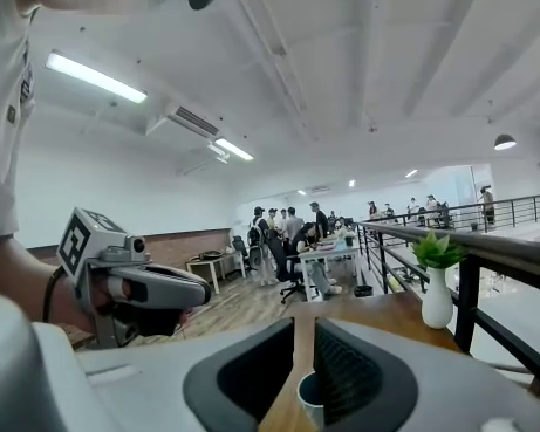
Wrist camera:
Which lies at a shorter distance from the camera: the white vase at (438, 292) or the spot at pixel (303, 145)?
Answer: The white vase at (438, 292).
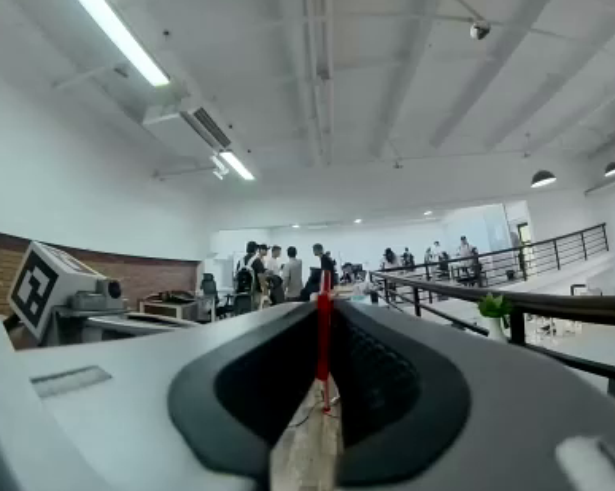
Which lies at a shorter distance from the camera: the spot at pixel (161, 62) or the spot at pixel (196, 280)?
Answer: The spot at pixel (161, 62).
